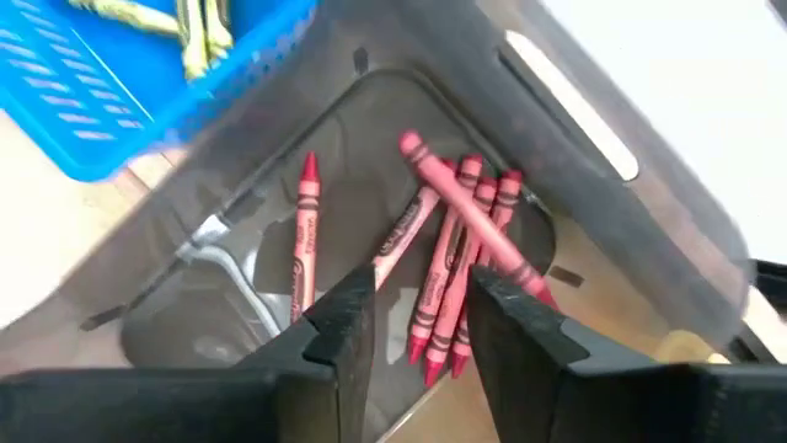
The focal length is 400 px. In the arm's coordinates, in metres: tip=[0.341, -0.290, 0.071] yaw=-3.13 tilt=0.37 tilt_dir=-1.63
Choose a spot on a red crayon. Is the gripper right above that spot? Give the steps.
Red crayon: pixel (431, 300)
Where the gripper would land: (411, 261)
Error right in the image ≈ 0.008 m
Error up in the image ≈ -0.016 m
Image right, in the arm's axes = (cos(yaw), sin(yaw)) = (cos(-3.13), sin(-3.13)) = (-1.000, -0.012)
Image up, in the arm's axes = (-sin(yaw), cos(yaw)) = (0.012, -1.000)
Move = error right · image right + error up · image up = 0.008 · (-1.000, -0.012) + (-0.016) · (0.012, -1.000) = (-0.008, 0.016) m
New position = tip + move = (0.341, -0.290) + (-0.008, 0.016) = (0.333, -0.274) m
Distance to move = √((-0.008)² + 0.016²) = 0.018 m
Lined up (within 0.02 m)? 0.018 < 0.02, so yes
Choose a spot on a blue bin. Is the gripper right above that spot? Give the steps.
Blue bin: pixel (100, 97)
Where the gripper would land: (411, 261)
Error right in the image ≈ -0.115 m
Error up in the image ≈ 0.062 m
Image right, in the arm's axes = (cos(yaw), sin(yaw)) = (cos(-3.13), sin(-3.13)) = (-1.000, -0.012)
Image up, in the arm's axes = (-sin(yaw), cos(yaw)) = (0.012, -1.000)
Move = error right · image right + error up · image up = -0.115 · (-1.000, -0.012) + 0.062 · (0.012, -1.000) = (0.116, -0.061) m
New position = tip + move = (0.341, -0.290) + (0.116, -0.061) = (0.457, -0.351) m
Distance to move = √(0.116² + (-0.061)²) = 0.131 m
Lined up (within 0.02 m)? 0.131 ≥ 0.02, so no
